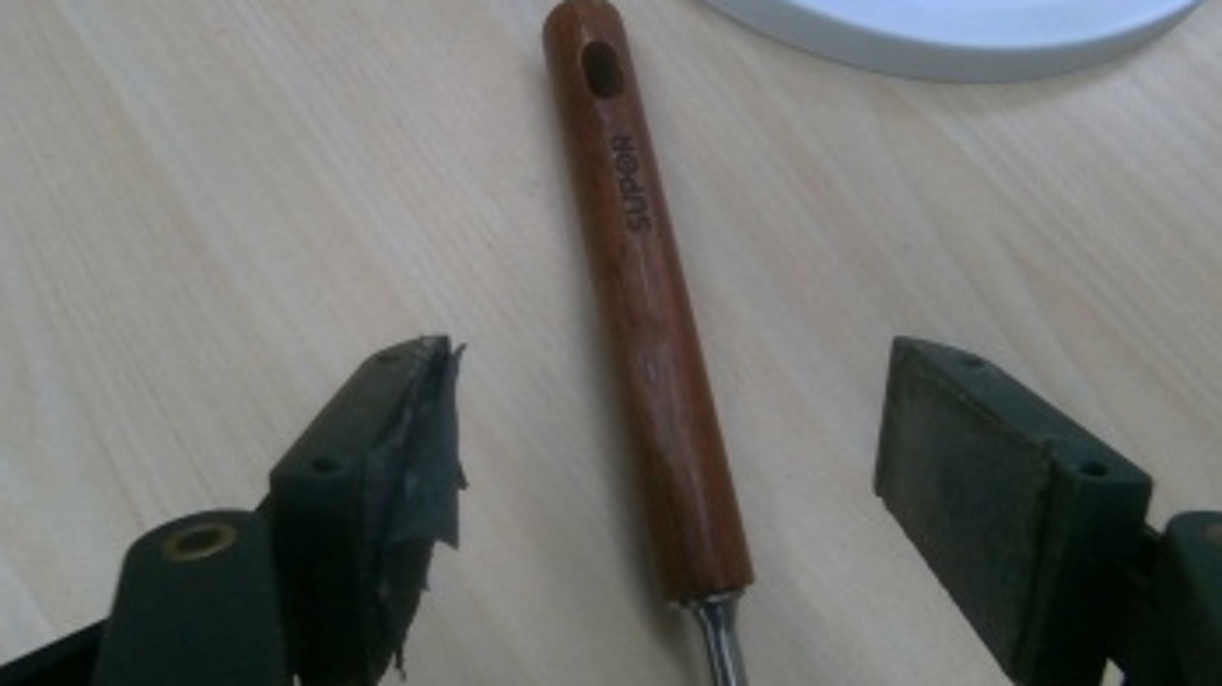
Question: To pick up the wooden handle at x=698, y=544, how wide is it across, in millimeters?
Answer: 16mm

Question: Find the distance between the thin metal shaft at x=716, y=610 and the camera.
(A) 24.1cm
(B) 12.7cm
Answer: (B)

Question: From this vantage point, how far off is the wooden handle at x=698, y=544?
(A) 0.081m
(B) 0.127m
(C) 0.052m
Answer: (B)

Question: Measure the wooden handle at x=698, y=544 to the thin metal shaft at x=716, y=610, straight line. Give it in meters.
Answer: 0.011m

